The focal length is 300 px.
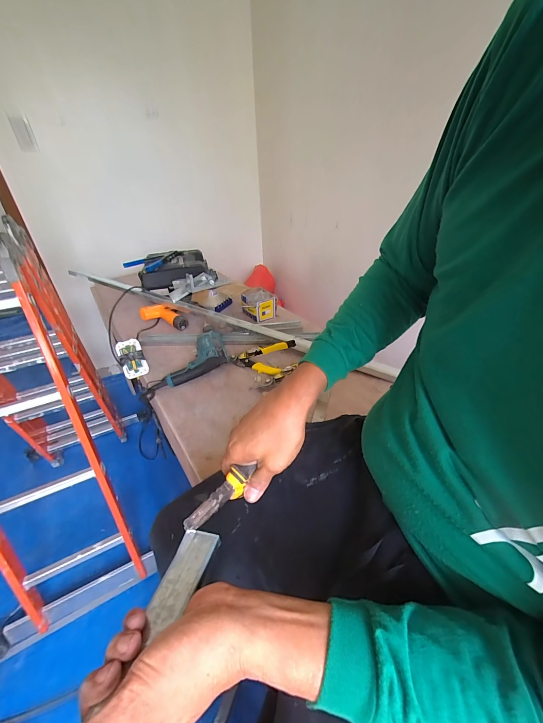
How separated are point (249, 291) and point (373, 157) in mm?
793

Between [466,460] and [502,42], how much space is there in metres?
0.286

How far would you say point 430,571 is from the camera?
30.3 centimetres

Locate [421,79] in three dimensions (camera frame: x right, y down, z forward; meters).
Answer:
(0.548, -1.031, 1.081)

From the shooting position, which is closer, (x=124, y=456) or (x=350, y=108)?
(x=350, y=108)

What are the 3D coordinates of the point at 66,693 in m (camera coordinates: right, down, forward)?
(-0.565, 0.917, 0.817)

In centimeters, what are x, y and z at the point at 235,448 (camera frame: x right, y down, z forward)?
(-4.3, 10.3, 34.7)

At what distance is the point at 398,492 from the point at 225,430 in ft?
1.522

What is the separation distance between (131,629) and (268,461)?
0.179m

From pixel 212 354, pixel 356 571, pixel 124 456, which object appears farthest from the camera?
pixel 124 456

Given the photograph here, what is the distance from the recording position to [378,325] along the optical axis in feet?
1.228

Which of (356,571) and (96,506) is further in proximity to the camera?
(96,506)

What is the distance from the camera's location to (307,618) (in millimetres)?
240

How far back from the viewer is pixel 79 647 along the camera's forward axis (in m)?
0.892

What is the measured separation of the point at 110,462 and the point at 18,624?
642mm

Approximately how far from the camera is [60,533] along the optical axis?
3.778 ft

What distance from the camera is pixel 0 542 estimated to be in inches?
32.26

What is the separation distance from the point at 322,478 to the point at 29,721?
1106 millimetres

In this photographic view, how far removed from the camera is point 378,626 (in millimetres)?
231

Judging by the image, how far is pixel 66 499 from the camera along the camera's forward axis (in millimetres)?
1207

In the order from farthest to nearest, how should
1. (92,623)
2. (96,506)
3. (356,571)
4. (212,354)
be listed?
(96,506)
(92,623)
(212,354)
(356,571)

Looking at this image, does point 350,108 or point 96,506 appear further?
point 96,506

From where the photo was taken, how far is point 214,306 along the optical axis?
118.3 centimetres
